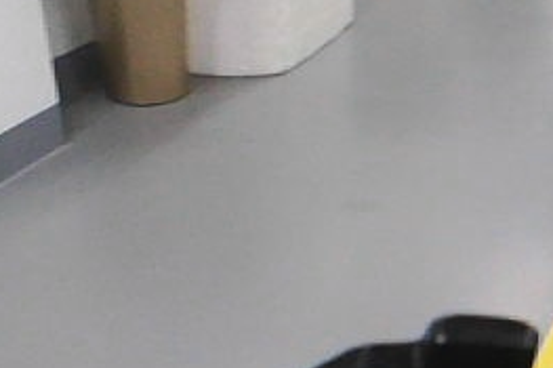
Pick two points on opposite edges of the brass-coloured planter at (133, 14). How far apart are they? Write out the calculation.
True size ≈ 24.7 cm
Endpoints: (93, 16), (183, 12)
Size in the image = sqrt((183 - 93)^2 + (16 - 12)^2) = 90 px
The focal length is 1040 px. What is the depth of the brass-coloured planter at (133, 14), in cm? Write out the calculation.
Depth = focal length * true size / size in the image = 1040 * 24.7 / 90 = 285.4 cm
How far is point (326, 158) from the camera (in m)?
2.711
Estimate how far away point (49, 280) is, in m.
2.197
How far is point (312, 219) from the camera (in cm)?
242.9
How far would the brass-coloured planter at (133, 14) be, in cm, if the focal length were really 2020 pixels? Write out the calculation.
Depth = focal length * true size / size in the image = 2020 * 24.7 / 90 = 554.4 cm
